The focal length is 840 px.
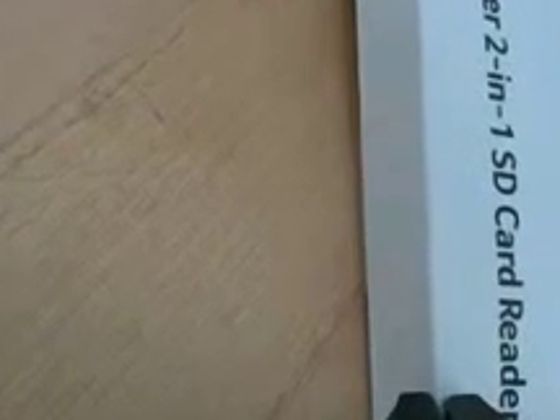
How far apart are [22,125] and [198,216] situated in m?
0.020

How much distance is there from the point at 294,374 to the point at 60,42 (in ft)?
0.143

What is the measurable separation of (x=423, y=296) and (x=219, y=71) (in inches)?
1.42

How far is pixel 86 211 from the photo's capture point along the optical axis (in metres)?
0.088

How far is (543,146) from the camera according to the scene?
0.114m

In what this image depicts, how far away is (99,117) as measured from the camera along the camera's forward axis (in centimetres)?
9.1

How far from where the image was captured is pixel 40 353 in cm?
8.2

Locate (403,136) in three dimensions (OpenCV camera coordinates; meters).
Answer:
(0.016, -0.009, 0.107)

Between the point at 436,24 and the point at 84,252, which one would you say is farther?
the point at 436,24

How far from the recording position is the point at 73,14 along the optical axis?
9.2cm

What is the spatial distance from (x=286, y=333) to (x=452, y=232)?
0.025m

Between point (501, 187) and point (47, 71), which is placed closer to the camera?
point (47, 71)

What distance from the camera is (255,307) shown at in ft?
0.312

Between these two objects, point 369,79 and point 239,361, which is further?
point 369,79

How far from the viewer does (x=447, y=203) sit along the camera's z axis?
0.104 metres

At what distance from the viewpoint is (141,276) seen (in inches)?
3.51

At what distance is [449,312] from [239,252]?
0.026 m

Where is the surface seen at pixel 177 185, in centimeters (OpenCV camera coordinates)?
(-1.1, -0.3, 9.4)

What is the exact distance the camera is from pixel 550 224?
0.365ft

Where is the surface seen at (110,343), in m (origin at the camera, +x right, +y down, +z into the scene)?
(-0.017, 0.014, 0.086)
